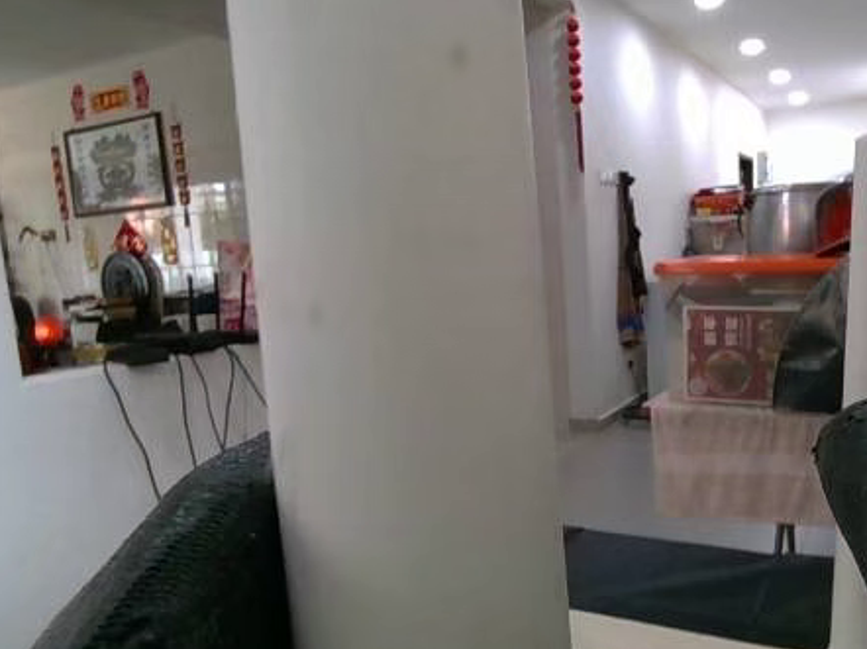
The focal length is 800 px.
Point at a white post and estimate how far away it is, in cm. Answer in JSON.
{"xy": [375, 2], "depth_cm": 6.8}
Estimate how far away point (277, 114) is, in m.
0.071
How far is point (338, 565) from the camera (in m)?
0.073
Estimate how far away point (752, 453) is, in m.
1.437
